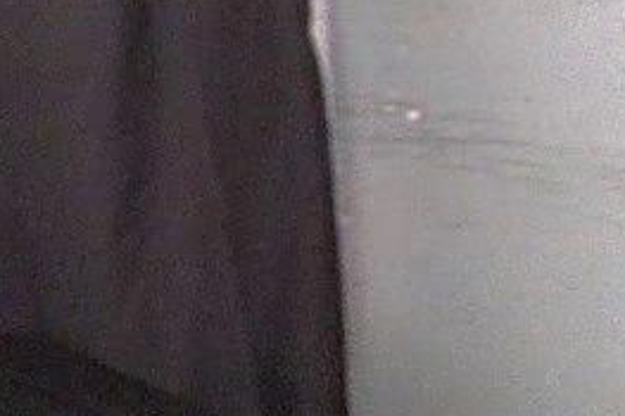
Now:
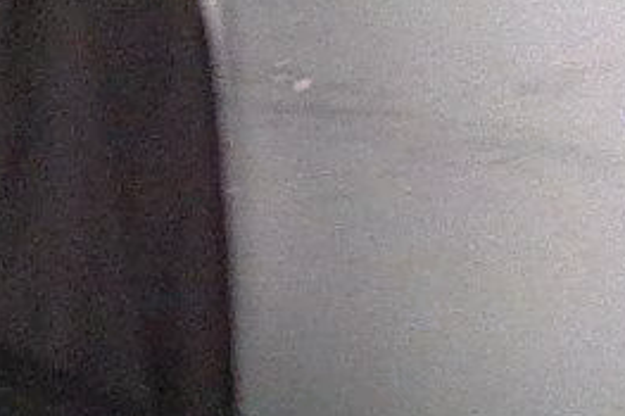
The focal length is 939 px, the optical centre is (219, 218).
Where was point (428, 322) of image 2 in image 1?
[547, 349]
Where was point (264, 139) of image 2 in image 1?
[376, 168]
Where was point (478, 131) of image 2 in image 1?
[596, 158]
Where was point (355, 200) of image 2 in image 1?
[469, 228]
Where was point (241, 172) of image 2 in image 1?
[352, 201]
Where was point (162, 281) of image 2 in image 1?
[276, 309]
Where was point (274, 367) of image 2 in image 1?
[388, 394]
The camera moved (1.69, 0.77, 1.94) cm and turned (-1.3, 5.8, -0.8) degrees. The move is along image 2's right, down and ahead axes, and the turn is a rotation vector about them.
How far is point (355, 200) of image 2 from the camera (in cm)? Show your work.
In image 1: (469, 228)
Lens distortion: small
With the camera's turn undone = (469, 228) rotated by (1.3, -5.8, 0.8) degrees = (370, 209)
Shift in x = 370 − 355 = 15 px
Pixels from centre = 370 − 219 = 151 px
Depth = (focal length × move right − pixels from centre × move ahead) ÷ shift = (939 × 1.69 − 151 × 1.94) ÷ 15 = (1586.91 − 292.94) ÷ 15 = 1293.97 ÷ 15 = 86.3 cm
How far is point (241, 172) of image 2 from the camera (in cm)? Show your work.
In image 1: (352, 201)
Lens distortion: small
With the camera's turn undone = (352, 201) rotated by (1.3, -5.8, 0.8) degrees = (257, 181)
Shift in x = 257 − 241 = 16 px
Pixels from centre = 257 − 219 = 38 px
Depth = (focal length × move right − pixels from centre × move ahead) ÷ shift = (939 × 1.69 − 38 × 1.94) ÷ 16 = (1586.91 − 73.72) ÷ 16 = 1513.19 ÷ 16 = 94.6 cm
